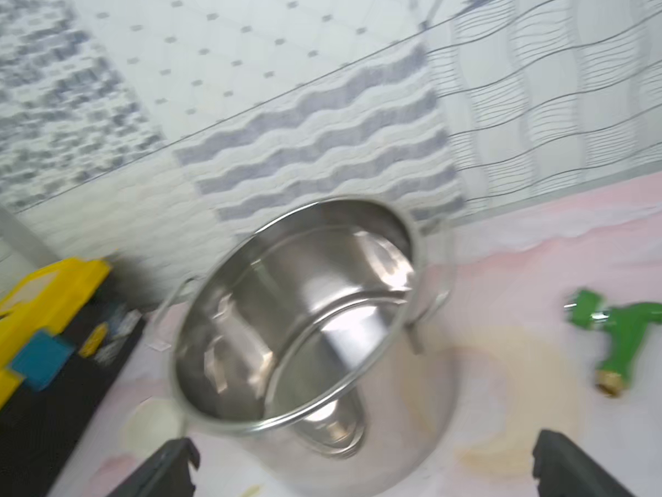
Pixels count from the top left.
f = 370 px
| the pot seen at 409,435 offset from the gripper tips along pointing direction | 16 centimetres |
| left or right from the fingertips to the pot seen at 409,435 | right |
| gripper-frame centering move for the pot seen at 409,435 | right: 4 centimetres and down: 20 centimetres |
